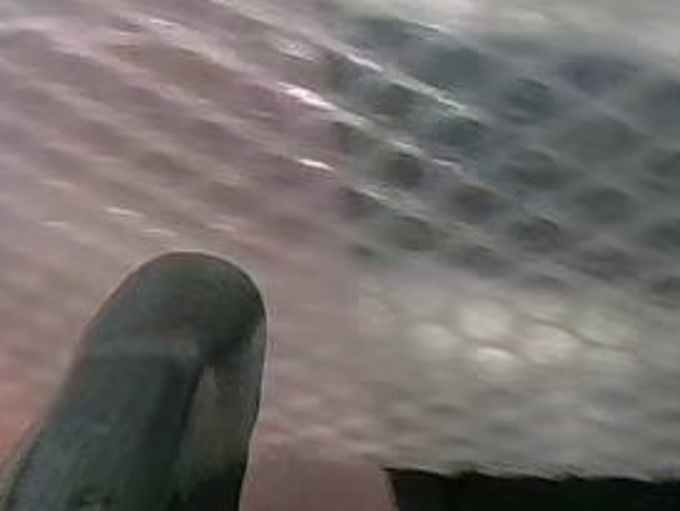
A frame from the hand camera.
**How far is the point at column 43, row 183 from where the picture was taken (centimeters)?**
I'd estimate 15 cm.

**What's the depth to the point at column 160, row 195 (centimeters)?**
14 cm, roughly.

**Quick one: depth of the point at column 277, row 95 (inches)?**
That's 5 in.

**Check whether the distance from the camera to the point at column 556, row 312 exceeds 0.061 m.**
yes

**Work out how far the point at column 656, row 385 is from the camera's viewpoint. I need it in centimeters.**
Close to 15 cm.

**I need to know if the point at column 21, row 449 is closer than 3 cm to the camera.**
no

